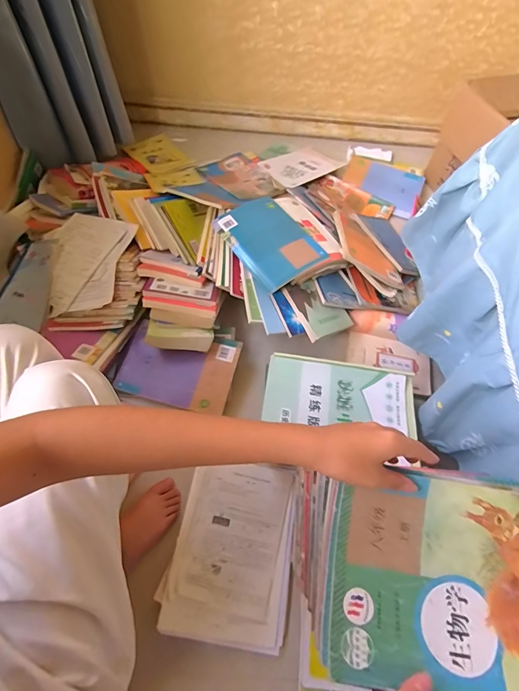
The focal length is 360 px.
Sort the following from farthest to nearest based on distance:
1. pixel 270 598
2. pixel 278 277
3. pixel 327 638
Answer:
1. pixel 278 277
2. pixel 270 598
3. pixel 327 638

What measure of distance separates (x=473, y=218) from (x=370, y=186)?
0.623 meters

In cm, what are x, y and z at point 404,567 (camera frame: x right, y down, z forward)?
(14.2, 21.8, 35.7)

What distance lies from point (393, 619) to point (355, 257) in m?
0.724

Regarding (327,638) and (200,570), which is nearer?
(327,638)

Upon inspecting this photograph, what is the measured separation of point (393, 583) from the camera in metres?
0.354

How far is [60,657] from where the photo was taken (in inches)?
13.86

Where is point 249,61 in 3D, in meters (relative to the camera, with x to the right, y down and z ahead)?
(-0.034, -0.954, 1.222)

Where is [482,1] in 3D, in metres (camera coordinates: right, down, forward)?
(0.642, -0.989, 1.046)

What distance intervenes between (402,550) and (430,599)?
0.159 ft

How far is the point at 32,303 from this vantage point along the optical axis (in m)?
0.986

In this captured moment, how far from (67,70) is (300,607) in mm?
1453

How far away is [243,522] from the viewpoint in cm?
71.9

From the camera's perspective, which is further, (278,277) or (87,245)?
(87,245)

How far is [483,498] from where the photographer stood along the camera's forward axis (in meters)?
0.364

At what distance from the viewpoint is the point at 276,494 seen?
736 mm

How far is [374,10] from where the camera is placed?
1.089 metres

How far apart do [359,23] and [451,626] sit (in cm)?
148.7

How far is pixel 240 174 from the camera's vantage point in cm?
119.3

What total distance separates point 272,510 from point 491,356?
486 mm

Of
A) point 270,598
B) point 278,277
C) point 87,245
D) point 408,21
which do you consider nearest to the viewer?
point 270,598

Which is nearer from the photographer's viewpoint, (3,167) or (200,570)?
(200,570)

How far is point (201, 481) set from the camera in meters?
0.750
